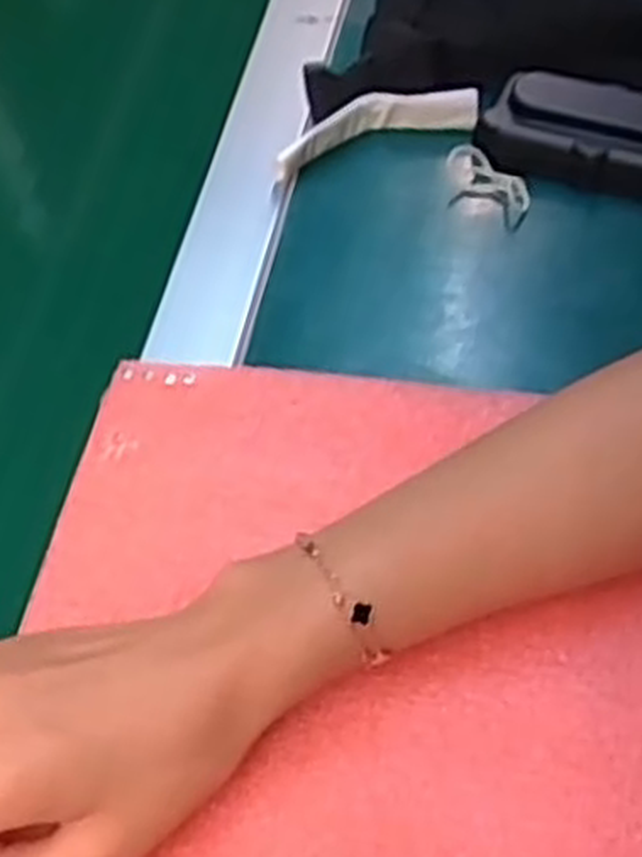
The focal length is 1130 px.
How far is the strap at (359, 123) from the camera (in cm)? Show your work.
Edges: (277, 156), (478, 99)
Real size ~ 9.5 cm
Apparent size = sqrt((478 - 277)**2 + (156 - 99)**2) = 209 px
Depth = focal length * real size / apparent size = 1130 * 9.5 / 209 = 51.4 cm
